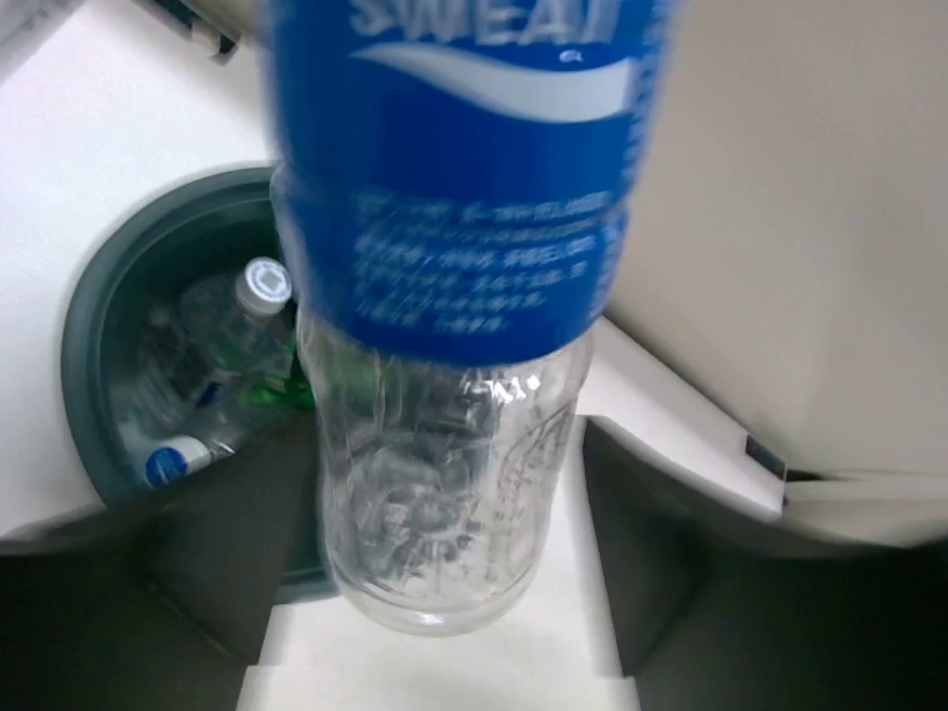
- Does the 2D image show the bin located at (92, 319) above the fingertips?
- Yes.
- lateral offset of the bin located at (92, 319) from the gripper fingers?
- 16.6 cm left.
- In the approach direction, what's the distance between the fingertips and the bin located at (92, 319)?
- About 10.0 cm.
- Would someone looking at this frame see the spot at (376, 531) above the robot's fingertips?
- No.
